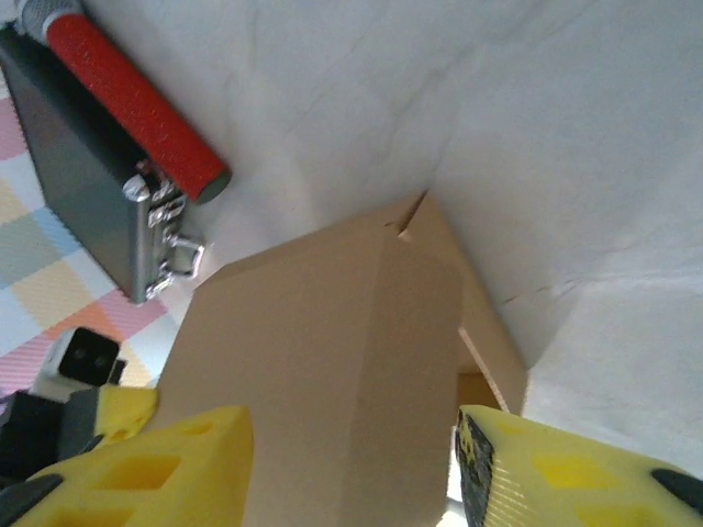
Operator: Which side of the frame, left or right, holds the red tube seen at (103, 70)?
Robot: left
Operator: Would the red tube seen at (103, 70) be left of centre in a horizontally flipped copy of this image?
Robot: no
